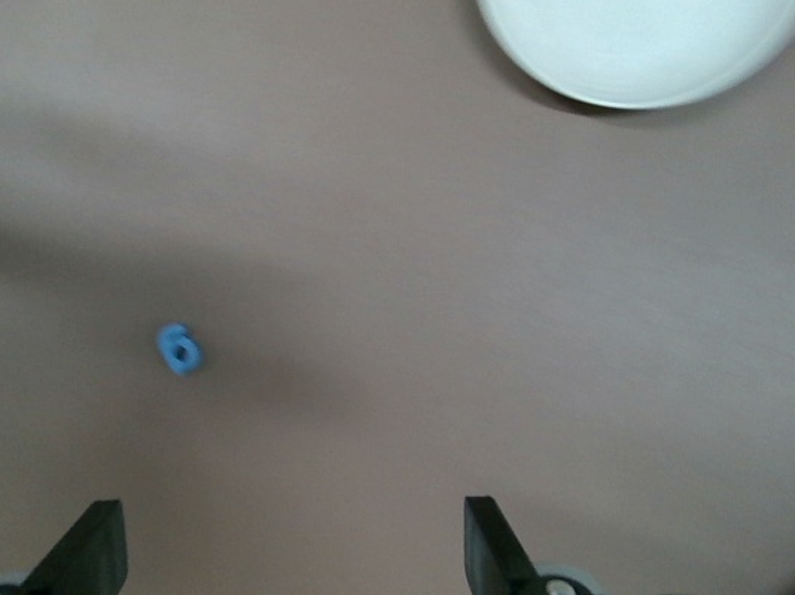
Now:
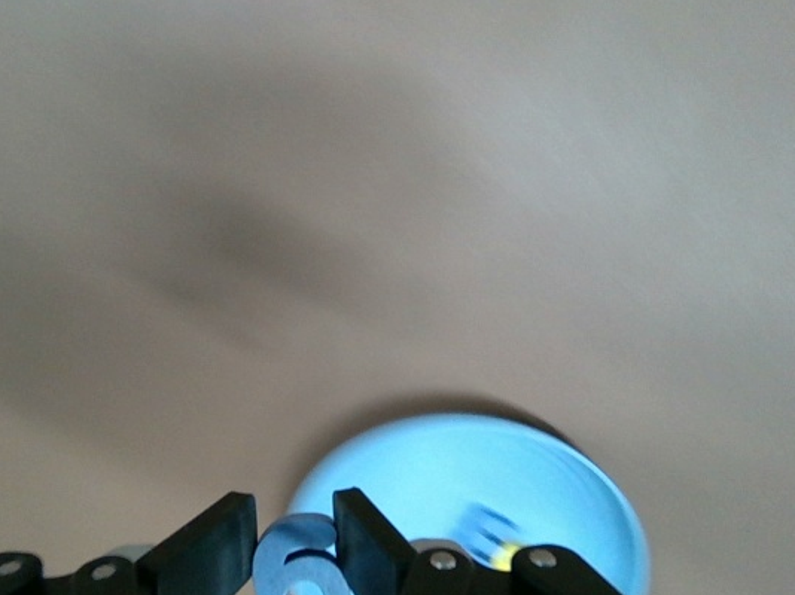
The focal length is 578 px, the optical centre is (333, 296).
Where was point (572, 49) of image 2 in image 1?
out of view
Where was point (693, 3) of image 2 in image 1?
out of view
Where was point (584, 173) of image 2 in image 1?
out of view
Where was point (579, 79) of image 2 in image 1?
out of view
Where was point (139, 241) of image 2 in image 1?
[588, 451]
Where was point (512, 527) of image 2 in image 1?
out of view
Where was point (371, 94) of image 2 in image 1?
[773, 315]
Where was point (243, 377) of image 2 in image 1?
[690, 558]
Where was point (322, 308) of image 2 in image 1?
[756, 487]
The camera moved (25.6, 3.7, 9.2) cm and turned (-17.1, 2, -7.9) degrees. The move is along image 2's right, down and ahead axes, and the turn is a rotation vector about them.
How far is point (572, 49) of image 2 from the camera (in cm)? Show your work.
Match in image 1: out of view, so can't triangulate
Estimated depth ~ 26.1 cm
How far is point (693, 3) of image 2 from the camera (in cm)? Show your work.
Match in image 1: out of view, so can't triangulate
Estimated depth ~ 25.0 cm
